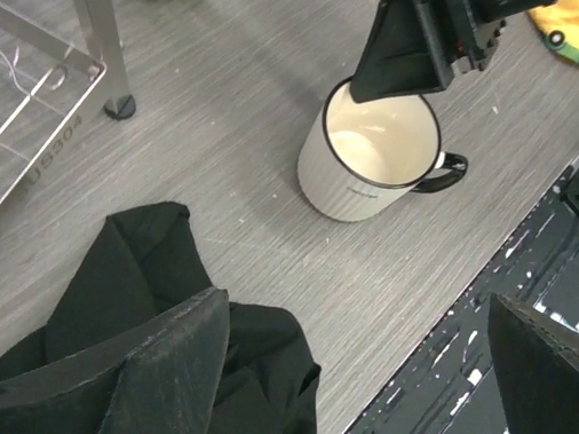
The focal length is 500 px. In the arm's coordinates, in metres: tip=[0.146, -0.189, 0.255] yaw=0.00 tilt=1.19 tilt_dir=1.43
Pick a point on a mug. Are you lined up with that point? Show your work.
Mug: pixel (369, 149)
Where the gripper would land if lowered vertically: (264, 343)
Offset right in the image ≈ 0.078 m
Offset up in the image ≈ 0.158 m
Image right, in the arm's axes = (cos(yaw), sin(yaw)) = (cos(0.00), sin(0.00)) = (1.000, 0.000)
Image up, in the arm's axes = (-sin(yaw), cos(yaw)) = (0.000, 1.000)
Move = offset right * image right + offset up * image up = 0.078 * (1.000, 0.000) + 0.158 * (0.000, 1.000) = (0.078, 0.158) m
Target = tip + move = (0.146, -0.189) + (0.078, 0.158) = (0.224, -0.031) m
Distance to move = sqrt(0.078^2 + 0.158^2) = 0.176 m
Lined up (within 0.02 m)? 0.176 >= 0.02, so no
